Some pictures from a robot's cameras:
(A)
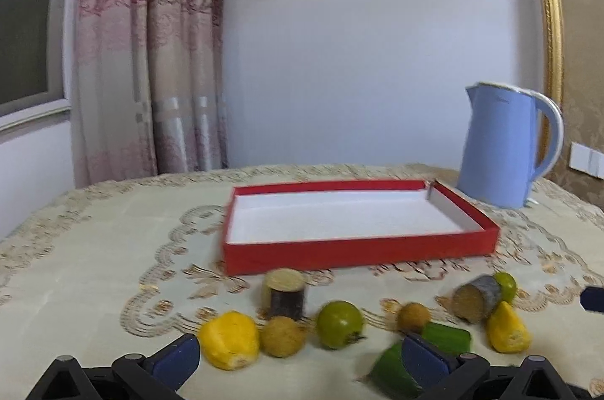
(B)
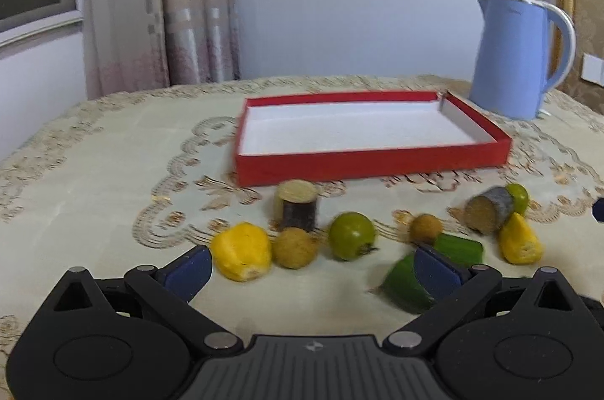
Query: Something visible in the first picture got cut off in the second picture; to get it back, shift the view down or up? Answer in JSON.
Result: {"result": "up"}
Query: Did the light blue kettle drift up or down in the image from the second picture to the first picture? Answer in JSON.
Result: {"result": "down"}
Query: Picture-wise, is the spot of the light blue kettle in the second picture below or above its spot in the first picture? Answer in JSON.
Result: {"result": "above"}
